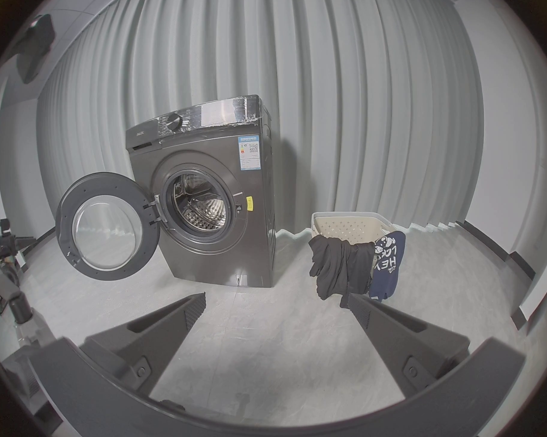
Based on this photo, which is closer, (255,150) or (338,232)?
(255,150)

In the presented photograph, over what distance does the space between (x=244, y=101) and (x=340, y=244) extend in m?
0.58

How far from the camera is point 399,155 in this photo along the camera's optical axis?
0.91m

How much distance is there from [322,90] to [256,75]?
0.43 metres

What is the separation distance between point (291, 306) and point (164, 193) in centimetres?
76.5

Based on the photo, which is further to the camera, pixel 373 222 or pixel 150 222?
pixel 373 222

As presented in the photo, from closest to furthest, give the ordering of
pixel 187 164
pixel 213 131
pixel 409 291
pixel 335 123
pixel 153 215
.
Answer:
pixel 213 131 < pixel 187 164 < pixel 153 215 < pixel 409 291 < pixel 335 123

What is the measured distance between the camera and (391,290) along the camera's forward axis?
581mm

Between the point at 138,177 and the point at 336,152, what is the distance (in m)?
1.12

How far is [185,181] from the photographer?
2.827 ft

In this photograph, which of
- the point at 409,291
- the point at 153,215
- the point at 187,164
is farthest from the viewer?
the point at 409,291

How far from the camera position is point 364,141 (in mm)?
903

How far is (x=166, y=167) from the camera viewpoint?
525 mm

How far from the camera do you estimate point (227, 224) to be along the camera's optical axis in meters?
0.61

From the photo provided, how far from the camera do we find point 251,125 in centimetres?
43.4

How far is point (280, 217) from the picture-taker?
3.869 ft

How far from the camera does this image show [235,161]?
19.40 inches

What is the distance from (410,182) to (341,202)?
660 mm

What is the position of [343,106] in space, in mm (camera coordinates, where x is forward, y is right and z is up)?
(830, 460, 734)

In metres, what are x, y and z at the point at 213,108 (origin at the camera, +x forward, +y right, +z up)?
(0.415, -0.191, 0.352)

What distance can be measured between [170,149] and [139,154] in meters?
0.18

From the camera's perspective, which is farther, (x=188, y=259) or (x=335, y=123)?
(x=335, y=123)

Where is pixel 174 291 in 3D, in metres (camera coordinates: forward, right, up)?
(0.747, -0.567, -0.419)
